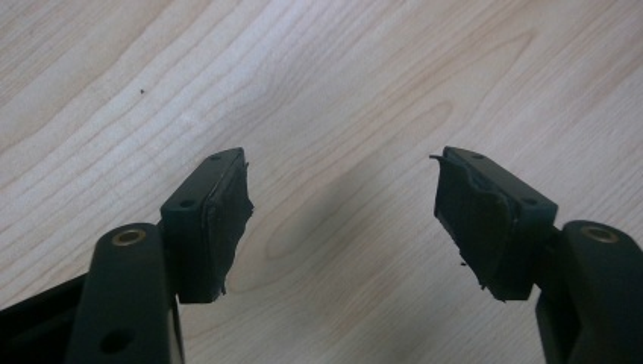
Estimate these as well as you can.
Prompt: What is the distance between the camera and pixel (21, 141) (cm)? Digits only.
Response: 14.7

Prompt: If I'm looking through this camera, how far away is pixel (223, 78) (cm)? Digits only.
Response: 14.9

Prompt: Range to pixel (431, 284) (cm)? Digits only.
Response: 14.3

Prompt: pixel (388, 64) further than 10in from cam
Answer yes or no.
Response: no

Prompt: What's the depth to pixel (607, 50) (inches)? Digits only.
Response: 5.9

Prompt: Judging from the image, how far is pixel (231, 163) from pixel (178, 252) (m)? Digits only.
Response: 0.031

